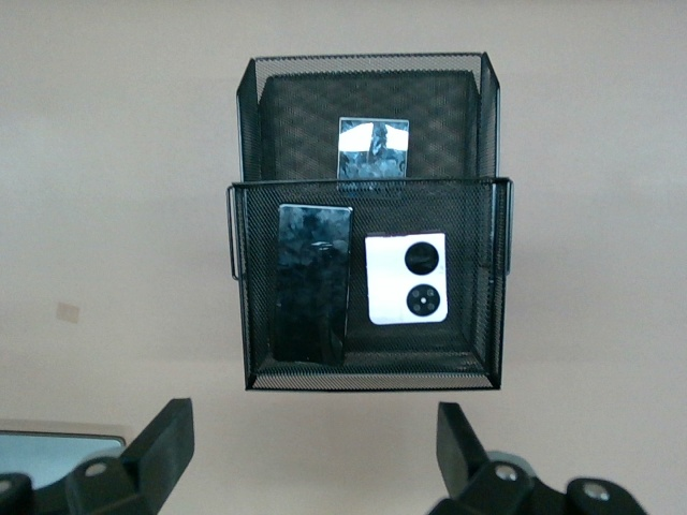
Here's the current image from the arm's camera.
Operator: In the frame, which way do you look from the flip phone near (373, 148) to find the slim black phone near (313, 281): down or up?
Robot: Down
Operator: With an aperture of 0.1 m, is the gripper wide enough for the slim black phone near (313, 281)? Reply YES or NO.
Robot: YES
